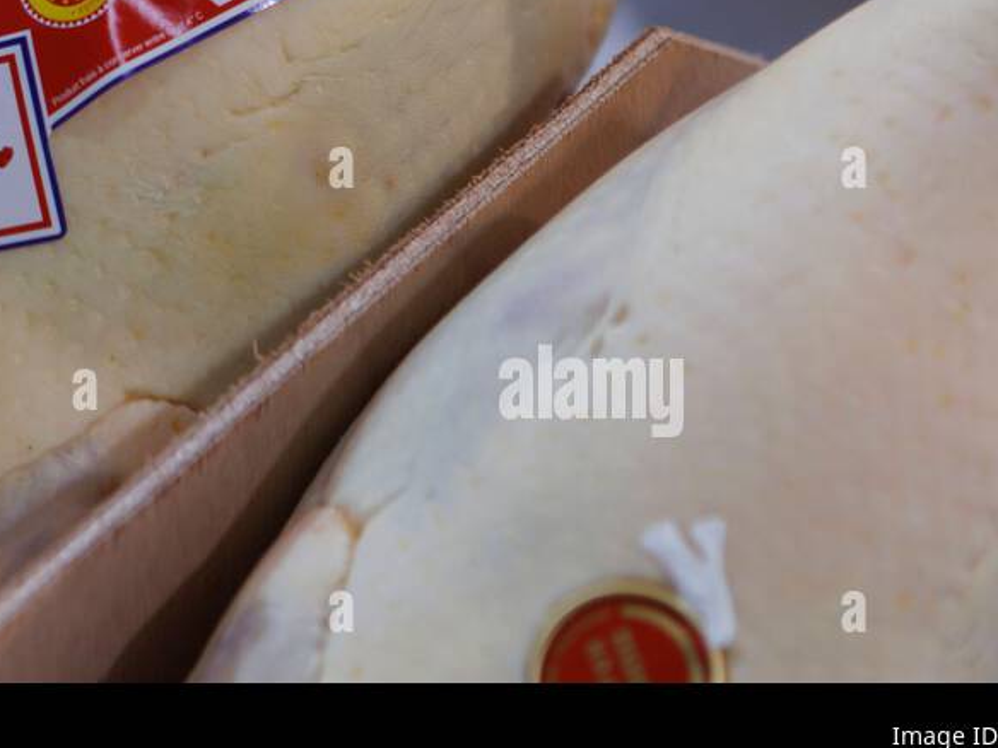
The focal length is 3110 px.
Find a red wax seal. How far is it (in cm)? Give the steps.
Pixel: (628, 641)
Endpoints: (540, 641), (718, 651)
Span in the image = √((718 - 540)² + (651 - 641)²) = 178 px
Actual span ≈ 3.6 cm
Depth = focal length × actual span / span in the image = 3110 × 3.6 / 178 = 62.9 cm
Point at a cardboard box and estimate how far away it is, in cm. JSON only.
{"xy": [301, 407], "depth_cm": 71.8}
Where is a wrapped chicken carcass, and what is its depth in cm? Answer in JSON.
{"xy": [147, 168], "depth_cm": 73.0}
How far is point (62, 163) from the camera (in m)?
0.726
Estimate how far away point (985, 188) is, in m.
0.670
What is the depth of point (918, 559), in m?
0.641
